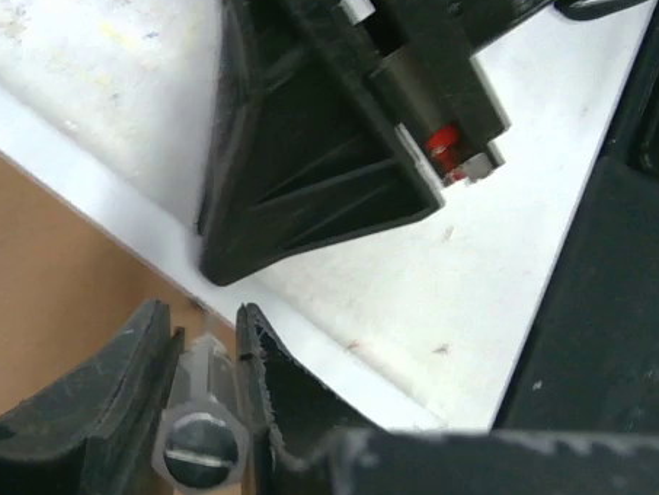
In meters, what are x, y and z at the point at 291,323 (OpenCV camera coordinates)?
(-0.015, 0.030, 0.246)

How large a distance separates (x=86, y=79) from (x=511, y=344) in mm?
213

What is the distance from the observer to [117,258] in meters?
0.207

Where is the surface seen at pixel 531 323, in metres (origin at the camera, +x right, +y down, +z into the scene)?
(0.090, 0.035, 0.304)

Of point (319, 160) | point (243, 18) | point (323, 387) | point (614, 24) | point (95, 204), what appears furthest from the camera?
point (614, 24)

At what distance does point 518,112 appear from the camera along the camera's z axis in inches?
11.96

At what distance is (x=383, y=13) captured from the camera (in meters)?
0.143

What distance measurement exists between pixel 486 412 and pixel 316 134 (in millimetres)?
174

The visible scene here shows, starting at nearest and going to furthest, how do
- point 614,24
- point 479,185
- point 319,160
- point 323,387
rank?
point 323,387 → point 319,160 → point 479,185 → point 614,24

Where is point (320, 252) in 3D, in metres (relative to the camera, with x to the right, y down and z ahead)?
(-0.004, 0.002, 0.260)

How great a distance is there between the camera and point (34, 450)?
0.061 m

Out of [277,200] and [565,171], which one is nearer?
[277,200]

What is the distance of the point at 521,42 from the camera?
306 mm

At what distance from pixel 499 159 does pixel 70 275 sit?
0.448ft

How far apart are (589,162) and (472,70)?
191 millimetres

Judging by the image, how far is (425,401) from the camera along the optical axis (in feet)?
0.910

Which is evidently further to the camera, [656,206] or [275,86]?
[656,206]

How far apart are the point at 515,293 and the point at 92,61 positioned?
0.206 meters

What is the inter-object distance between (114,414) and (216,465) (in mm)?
22

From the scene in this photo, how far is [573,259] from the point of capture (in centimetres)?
31.2

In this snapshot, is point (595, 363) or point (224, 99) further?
point (595, 363)

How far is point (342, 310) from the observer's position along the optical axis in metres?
0.263

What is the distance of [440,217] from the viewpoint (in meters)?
0.284
